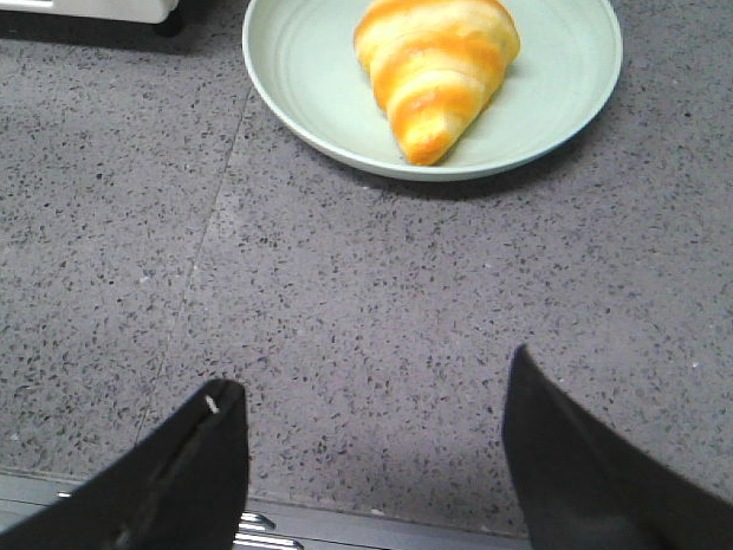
The point at (523,39) has a depth from the camera of 33.1 cm.
A string stretched from the pale green plate located at (299,72) to the bread located at (435,70) would measure 8.5 cm.
The pale green plate located at (299,72) sits 31.9 cm from the camera.
From the viewpoint of this photo, the bread located at (435,70) is 27.2 cm away.
In camera coordinates, the point at (678,493) has a depth of 7.2 cm.
The vector from the point at (40,161) to the point at (438,385) has a length of 22.9 cm.
